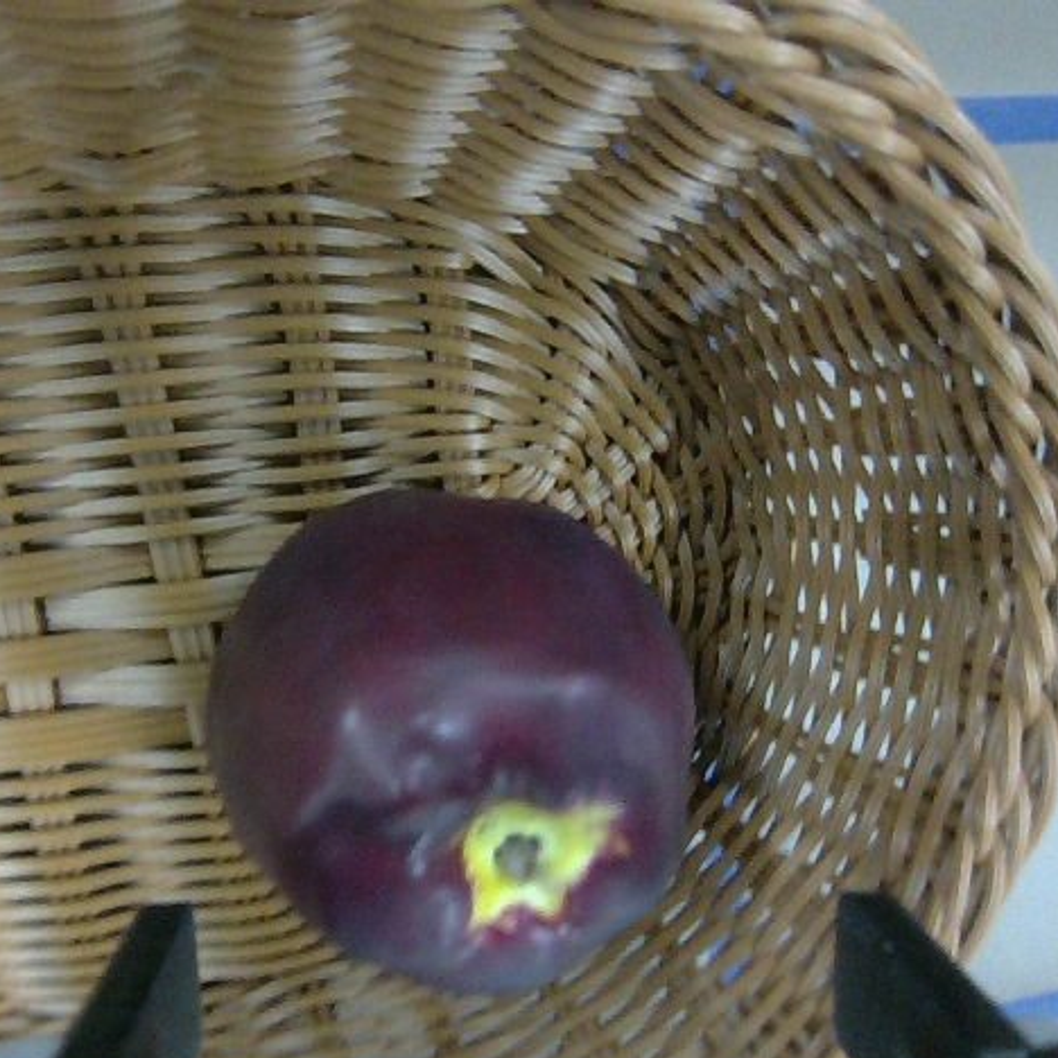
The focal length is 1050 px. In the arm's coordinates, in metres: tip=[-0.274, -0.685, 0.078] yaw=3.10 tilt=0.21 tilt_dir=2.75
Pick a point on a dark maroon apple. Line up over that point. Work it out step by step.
Dark maroon apple: pixel (451, 706)
Going straight down, the gripper lands at: (509, 921)
Gap right in the picture ≈ -0.010 m
Gap up in the picture ≈ 0.039 m
Picture right, in the arm's axes = (cos(yaw), sin(yaw)) = (cos(3.10), sin(3.10)) = (-0.999, 0.042)
Picture up, in the arm's axes = (-sin(yaw), cos(yaw)) = (-0.042, -0.999)
Move = gap right × picture right + gap up × picture up = -0.010 × (-0.999, 0.042) + 0.039 × (-0.042, -0.999) = (0.008, -0.039) m
Target = tip + move = (-0.274, -0.685) + (0.008, -0.039) = (-0.266, -0.724) m
Distance to move = √(0.008² + (-0.039)²) = 0.040 m
Lined up to begin with (within 0.02 m)? 0.040 ≥ 0.02, so no
